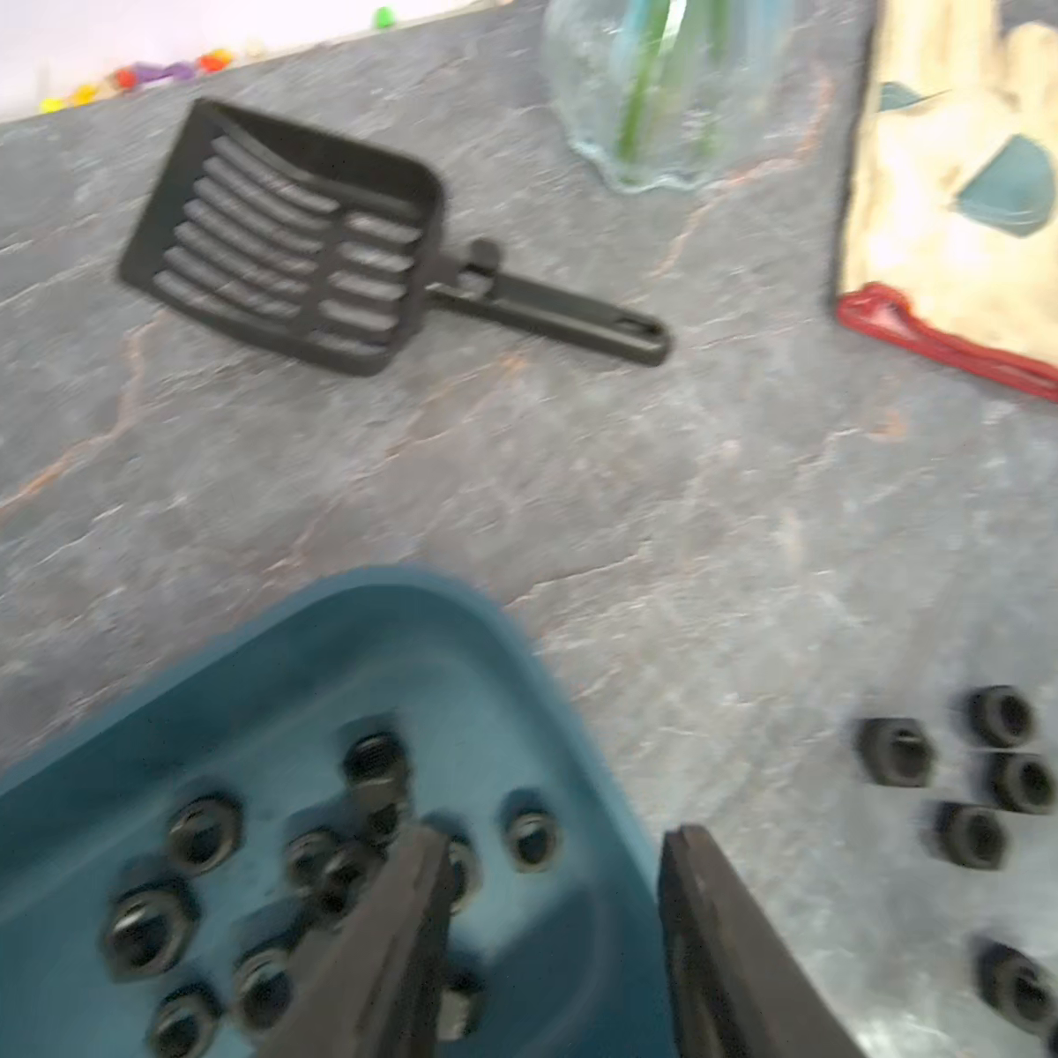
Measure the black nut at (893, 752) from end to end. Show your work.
Physical size ≈ 2.7 cm
Edge pixels: (860, 752), (934, 752)
Size in pixels = 934 - 860 = 74 px
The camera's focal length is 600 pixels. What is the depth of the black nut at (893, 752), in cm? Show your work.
Depth = focal length * physical size / size in pixels = 600 * 2.7 / 74 = 21.9 cm
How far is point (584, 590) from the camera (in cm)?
24.8
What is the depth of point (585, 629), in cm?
24.3
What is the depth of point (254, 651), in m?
0.173
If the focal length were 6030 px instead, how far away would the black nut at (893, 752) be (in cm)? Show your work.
Depth = focal length * physical size / size in pixels = 6030 * 2.7 / 74 = 220.0 cm
